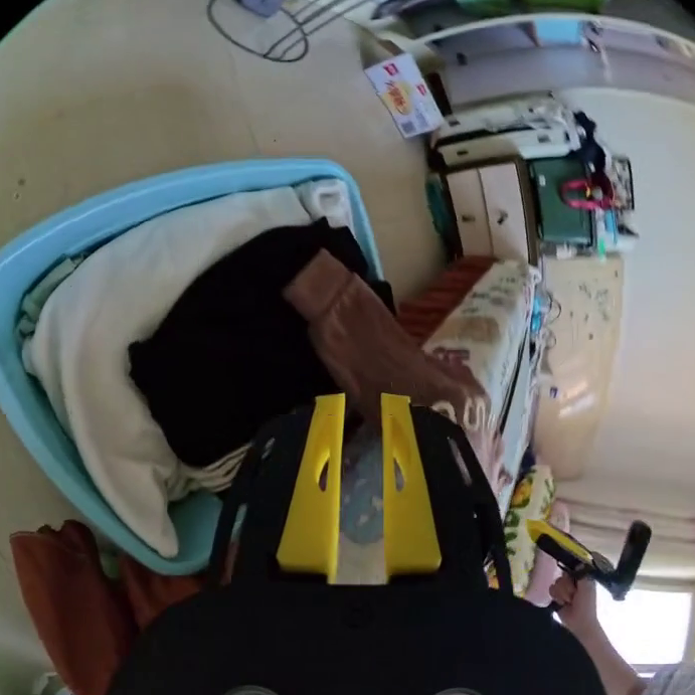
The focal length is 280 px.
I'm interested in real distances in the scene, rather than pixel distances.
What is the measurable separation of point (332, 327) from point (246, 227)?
14.3 cm

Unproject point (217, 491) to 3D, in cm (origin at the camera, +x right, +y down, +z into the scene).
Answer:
(-13.5, 14.1, 24.5)

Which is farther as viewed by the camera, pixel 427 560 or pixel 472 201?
pixel 472 201

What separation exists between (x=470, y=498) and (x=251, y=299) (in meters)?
0.246

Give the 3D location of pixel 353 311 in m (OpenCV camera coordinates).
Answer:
(0.005, -0.034, 0.262)

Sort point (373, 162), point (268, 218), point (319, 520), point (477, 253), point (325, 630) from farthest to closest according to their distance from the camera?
point (477, 253) > point (373, 162) > point (268, 218) > point (319, 520) > point (325, 630)

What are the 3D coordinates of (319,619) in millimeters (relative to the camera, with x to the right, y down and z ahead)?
(-6, 51, 37)

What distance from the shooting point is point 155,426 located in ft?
0.684

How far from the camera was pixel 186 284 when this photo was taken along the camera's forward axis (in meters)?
0.231

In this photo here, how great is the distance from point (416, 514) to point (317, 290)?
232mm

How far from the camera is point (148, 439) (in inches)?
8.00

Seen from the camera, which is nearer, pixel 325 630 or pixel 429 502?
pixel 325 630

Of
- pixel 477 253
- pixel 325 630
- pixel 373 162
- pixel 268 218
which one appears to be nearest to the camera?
pixel 325 630

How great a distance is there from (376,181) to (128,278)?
2.729 ft

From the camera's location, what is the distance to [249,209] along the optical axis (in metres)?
0.280

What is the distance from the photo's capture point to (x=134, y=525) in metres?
0.169

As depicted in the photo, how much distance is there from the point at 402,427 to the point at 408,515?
3.5 cm

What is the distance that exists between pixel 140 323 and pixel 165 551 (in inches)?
8.14

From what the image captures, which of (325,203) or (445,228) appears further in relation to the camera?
(445,228)

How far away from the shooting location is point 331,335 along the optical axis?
10.07 inches

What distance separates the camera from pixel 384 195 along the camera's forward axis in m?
0.863

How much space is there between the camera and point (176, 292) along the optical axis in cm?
22.5

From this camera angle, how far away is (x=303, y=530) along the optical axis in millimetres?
62
